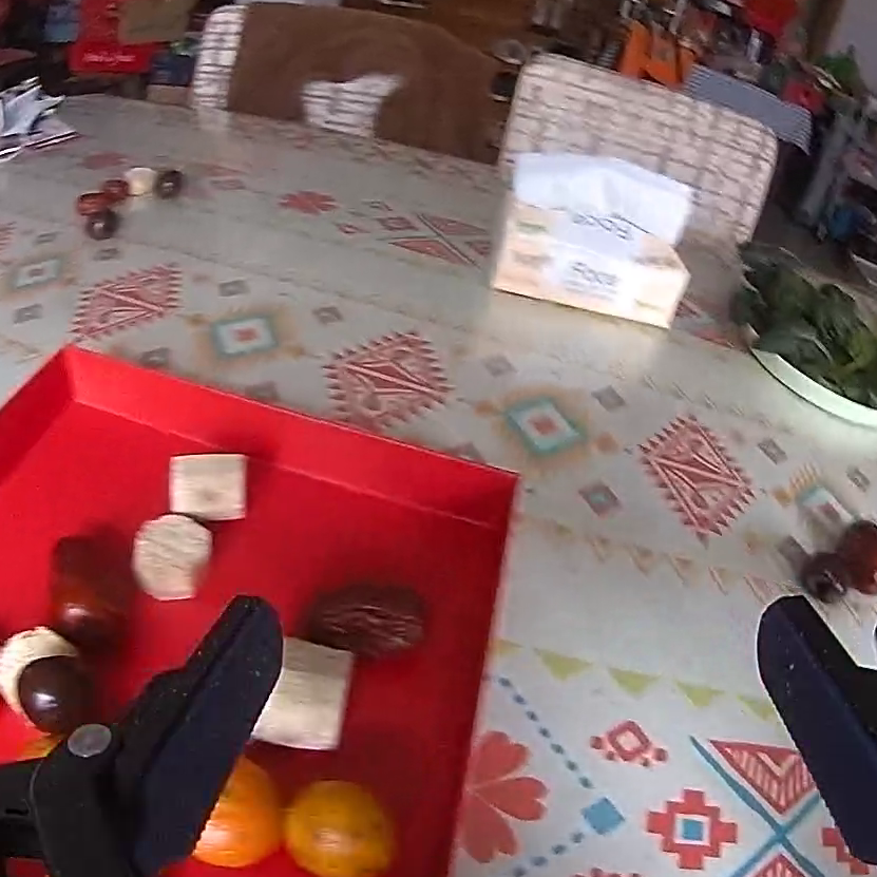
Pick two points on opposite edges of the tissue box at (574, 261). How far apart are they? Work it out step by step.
True size ≈ 13.9 cm
Opposite edges: (500, 241), (684, 292)
Size in the image = √((684 - 500)² + (292 - 241)²) = 191 px
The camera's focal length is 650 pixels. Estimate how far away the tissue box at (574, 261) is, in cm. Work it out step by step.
Distance = focal length · true size / size in the image = 650 · 13.9 / 191 = 47.3 cm
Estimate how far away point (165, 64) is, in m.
2.043
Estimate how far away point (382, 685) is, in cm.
21.7
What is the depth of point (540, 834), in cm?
18.9
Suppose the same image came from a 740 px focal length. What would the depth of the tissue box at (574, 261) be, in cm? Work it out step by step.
Distance = focal length · true size / size in the image = 740 · 13.9 / 191 = 53.9 cm
